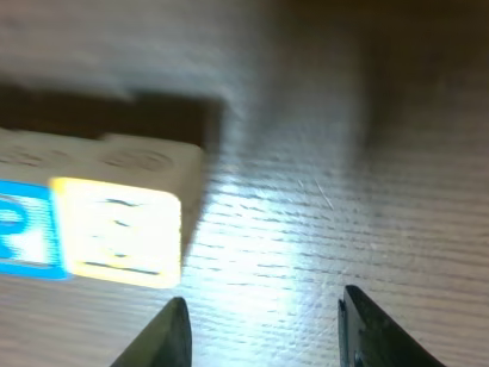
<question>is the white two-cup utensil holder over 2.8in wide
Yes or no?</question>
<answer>I don't see a white two-cup utensil holder.</answer>
